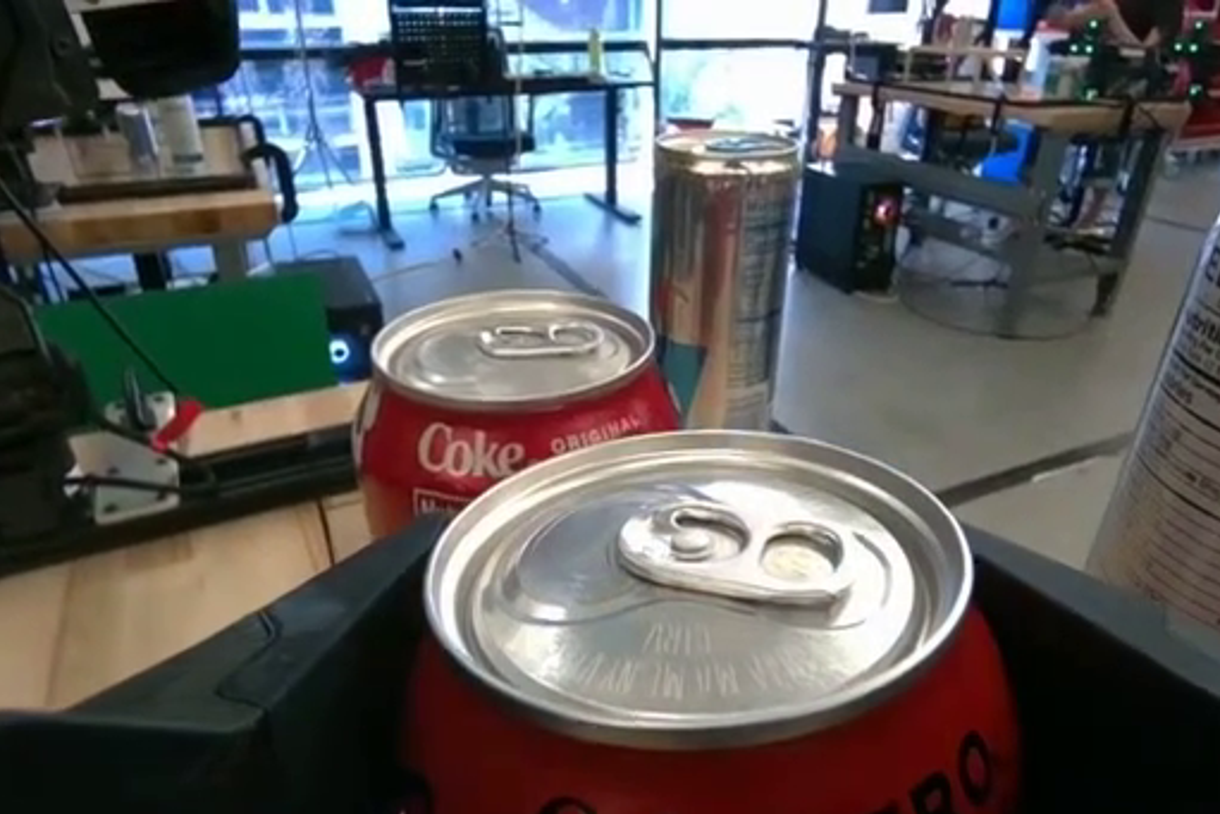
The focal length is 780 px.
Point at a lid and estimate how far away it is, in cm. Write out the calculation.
Pixel: (700, 583)
Edge pixels: (428, 589), (970, 589)
Apparent span = 970 − 428 = 542 px
Physical span ≈ 5.5 cm
Distance = focal length × physical span / apparent span = 780 × 5.5 / 542 = 7.9 cm
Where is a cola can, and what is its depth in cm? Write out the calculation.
Pixel: (516, 380)
Edge pixels: (355, 440), (649, 329)
Apparent span = √((649 − 355)² + (440 − 329)²) = 314 px
Physical span ≈ 6.1 cm
Distance = focal length × physical span / apparent span = 780 × 6.1 / 314 = 15.2 cm
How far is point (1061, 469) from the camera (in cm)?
218.9
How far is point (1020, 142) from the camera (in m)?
3.175
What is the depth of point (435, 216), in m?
4.348
